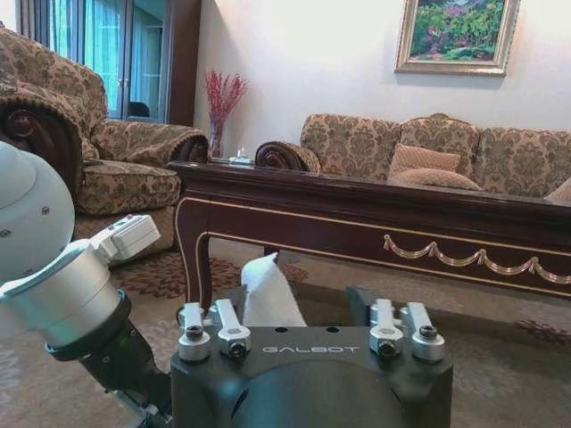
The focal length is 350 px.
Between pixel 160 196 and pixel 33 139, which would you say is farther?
pixel 160 196

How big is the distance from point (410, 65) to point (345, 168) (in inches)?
39.90

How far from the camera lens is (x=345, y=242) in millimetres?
921

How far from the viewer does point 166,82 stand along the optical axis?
2987 mm

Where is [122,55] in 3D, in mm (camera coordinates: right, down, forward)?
(-1400, -1425, 3074)

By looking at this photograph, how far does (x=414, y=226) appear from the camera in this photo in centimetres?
86.2

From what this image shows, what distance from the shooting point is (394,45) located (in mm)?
2794

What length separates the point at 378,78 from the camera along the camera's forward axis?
2.857m

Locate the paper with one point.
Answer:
(269, 292)

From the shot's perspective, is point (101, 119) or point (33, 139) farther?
point (101, 119)

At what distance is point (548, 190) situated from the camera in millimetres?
2267

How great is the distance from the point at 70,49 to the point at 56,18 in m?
0.308

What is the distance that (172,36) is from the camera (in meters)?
2.927

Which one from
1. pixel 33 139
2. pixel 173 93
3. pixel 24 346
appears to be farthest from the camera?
pixel 173 93

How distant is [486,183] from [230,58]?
7.853 feet

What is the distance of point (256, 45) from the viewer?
10.263 ft

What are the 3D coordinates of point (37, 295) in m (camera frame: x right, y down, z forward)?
(-0.175, 0.057, 0.248)

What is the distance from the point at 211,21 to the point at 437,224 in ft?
10.441
